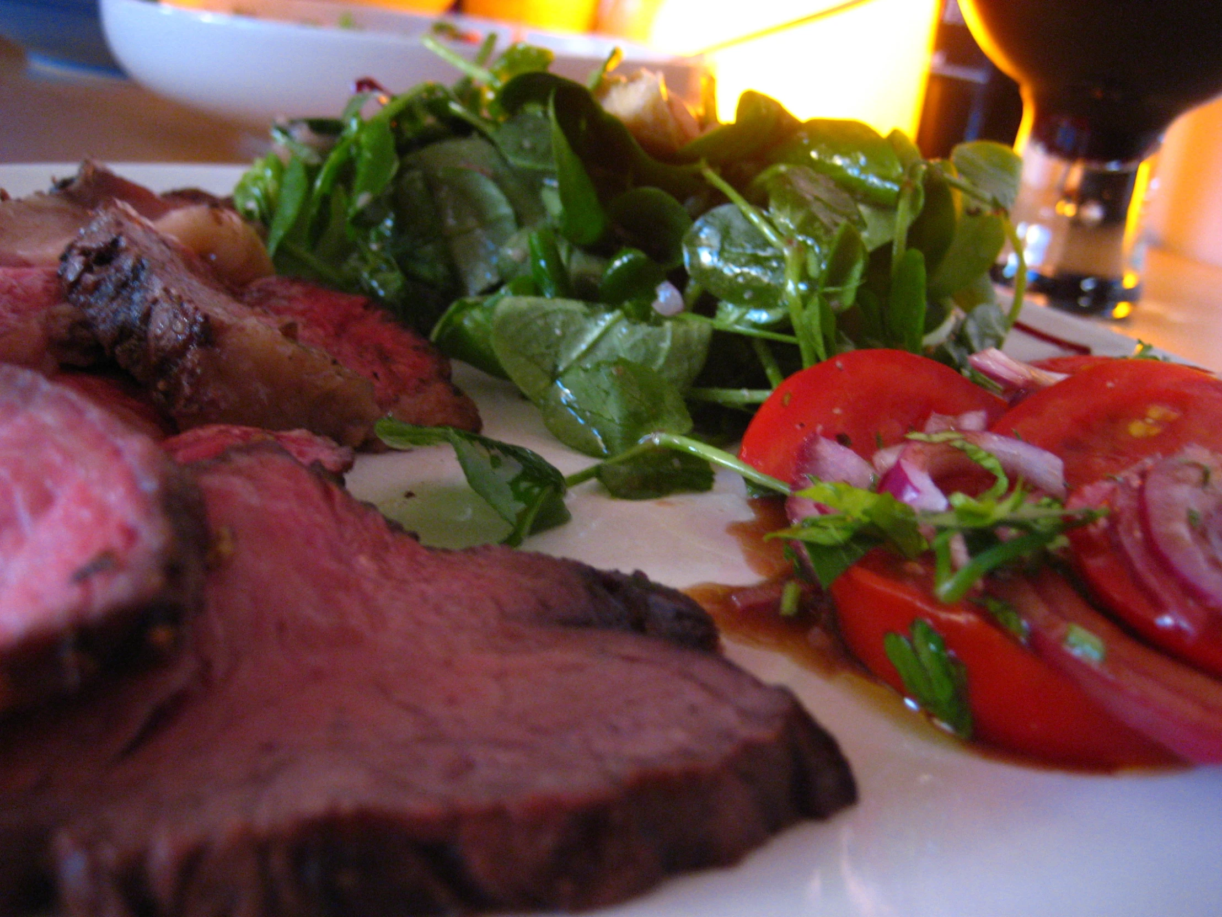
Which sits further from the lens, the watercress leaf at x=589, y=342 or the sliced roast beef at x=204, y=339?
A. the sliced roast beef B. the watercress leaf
B.
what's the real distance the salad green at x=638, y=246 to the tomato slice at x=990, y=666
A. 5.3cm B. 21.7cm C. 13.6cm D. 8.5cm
C.
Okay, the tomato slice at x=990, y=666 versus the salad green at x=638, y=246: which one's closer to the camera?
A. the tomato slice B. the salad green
A.
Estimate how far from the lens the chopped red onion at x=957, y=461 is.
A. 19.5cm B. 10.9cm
A.
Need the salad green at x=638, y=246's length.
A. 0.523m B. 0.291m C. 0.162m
C.
